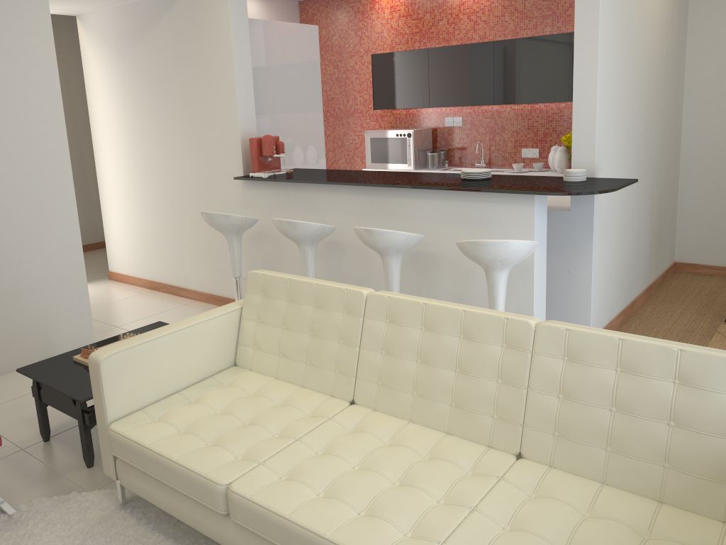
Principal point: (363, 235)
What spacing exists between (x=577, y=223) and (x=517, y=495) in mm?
2511

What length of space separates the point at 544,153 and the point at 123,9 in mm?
4490

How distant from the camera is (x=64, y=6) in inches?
229

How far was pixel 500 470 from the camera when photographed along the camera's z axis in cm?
221

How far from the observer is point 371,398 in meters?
2.71

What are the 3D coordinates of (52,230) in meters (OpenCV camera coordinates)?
(-2.27, -0.03, 4.59)

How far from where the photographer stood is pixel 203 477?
229cm

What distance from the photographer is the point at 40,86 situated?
4429 millimetres

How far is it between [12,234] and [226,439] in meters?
2.76

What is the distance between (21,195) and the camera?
440cm

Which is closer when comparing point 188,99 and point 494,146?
point 188,99

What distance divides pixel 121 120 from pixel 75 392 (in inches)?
149

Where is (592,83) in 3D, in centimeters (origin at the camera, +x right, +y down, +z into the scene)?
(146, -97, 399)

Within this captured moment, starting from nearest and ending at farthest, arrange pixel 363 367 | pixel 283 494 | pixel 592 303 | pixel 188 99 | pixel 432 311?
pixel 283 494
pixel 432 311
pixel 363 367
pixel 592 303
pixel 188 99

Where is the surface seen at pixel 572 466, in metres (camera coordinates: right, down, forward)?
(0.73, 0.80, 2.18)

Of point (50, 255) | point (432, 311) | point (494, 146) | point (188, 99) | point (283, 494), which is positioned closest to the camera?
point (283, 494)

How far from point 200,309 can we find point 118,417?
9.80ft

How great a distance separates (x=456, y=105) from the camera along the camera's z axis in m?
6.98

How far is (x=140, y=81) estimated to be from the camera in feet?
19.3

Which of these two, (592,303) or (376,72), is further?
(376,72)

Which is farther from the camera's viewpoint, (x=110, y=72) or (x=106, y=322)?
(x=110, y=72)

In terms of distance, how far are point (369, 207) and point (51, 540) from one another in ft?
8.95

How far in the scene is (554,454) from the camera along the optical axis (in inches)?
87.4
